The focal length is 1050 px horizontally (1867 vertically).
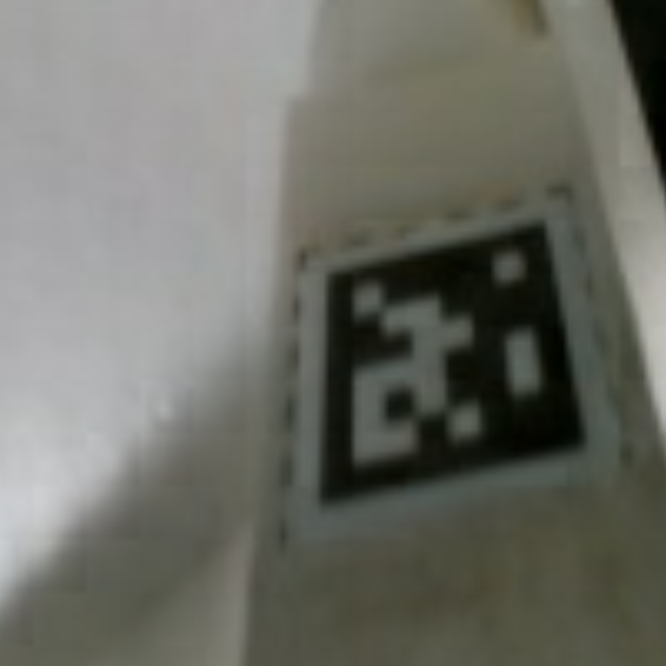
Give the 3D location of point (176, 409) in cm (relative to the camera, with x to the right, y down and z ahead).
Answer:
(-2.2, 0.6, 15.4)

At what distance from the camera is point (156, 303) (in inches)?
5.93

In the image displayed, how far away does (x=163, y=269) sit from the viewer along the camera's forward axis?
0.489 feet

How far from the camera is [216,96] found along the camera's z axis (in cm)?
14.1

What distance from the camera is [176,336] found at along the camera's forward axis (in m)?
0.152

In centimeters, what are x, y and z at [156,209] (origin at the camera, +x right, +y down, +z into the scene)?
(-2.4, -1.0, 14.7)

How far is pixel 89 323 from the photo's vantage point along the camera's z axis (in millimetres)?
152

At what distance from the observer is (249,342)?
15.1cm

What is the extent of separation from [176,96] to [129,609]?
4.3 centimetres

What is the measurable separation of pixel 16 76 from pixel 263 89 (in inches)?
1.27

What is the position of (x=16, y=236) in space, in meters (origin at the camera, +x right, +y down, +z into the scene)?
(-0.043, -0.008, 0.149)

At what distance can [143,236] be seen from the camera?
0.485ft

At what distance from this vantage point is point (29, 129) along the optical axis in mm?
144

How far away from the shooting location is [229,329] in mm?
151
